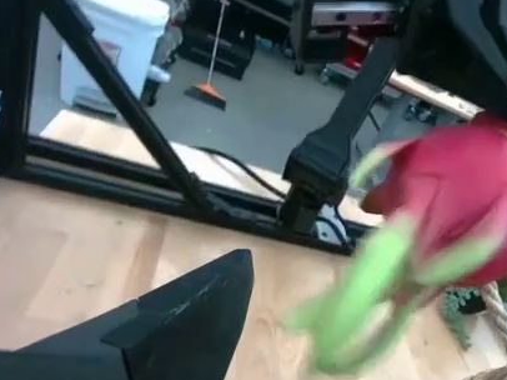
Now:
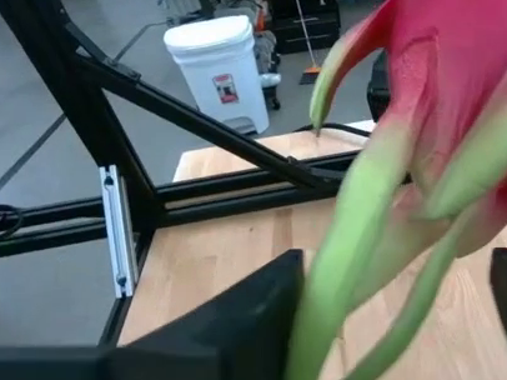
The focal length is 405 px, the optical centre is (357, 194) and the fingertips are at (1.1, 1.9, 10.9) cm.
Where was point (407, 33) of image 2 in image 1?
[423, 167]
